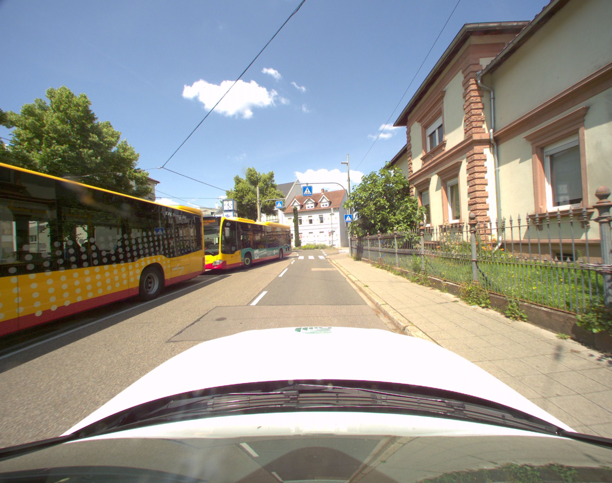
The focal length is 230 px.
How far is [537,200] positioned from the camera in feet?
23.6

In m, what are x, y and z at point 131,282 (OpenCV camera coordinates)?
(-4.48, 1.04, 5.73)

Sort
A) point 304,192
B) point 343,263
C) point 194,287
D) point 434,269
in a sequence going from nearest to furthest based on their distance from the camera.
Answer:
point 434,269, point 194,287, point 343,263, point 304,192

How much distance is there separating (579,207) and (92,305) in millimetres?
8112

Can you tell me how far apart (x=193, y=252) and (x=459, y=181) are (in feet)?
36.8

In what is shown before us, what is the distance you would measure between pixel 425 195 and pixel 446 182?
6.87 feet

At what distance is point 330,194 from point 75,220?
4935 centimetres

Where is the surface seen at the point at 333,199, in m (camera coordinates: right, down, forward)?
(5.29, -8.96, 51.35)

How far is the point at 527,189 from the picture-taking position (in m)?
7.53

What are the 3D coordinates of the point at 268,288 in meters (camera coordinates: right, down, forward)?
(-1.35, 1.55, 7.48)

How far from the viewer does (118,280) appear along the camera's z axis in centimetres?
537

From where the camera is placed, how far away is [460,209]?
965cm

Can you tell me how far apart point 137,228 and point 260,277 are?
5.22 meters

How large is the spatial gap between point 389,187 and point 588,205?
10.8 metres

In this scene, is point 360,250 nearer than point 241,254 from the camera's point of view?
No

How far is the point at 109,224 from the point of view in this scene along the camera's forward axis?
309 inches

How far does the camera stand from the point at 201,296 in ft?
21.5

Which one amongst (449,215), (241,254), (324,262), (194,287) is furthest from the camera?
(324,262)

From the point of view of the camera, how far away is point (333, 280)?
8973 millimetres

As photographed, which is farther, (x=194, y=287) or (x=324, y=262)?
(x=324, y=262)

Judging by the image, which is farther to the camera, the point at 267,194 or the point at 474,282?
the point at 267,194

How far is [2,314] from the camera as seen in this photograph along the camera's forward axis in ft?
10.9

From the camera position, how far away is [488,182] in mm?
8711
